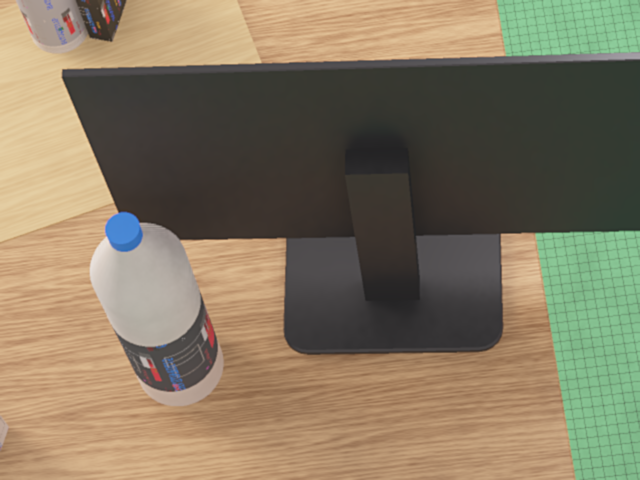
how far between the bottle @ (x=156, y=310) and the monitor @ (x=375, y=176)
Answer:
Around 23 centimeters.
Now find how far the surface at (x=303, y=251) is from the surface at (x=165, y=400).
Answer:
Somewhere around 21 centimeters.
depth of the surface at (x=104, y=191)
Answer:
Its depth is about 189 centimeters.
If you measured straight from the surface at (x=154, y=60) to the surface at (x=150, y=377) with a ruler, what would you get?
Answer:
Looks like 41 centimeters.
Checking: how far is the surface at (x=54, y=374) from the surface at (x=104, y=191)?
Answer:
Approximately 21 centimeters.
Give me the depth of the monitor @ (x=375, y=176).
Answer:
156 centimeters or so.
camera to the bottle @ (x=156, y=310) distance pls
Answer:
It's 158 centimeters away.
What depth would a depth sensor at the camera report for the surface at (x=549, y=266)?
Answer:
It's about 259 centimeters away.
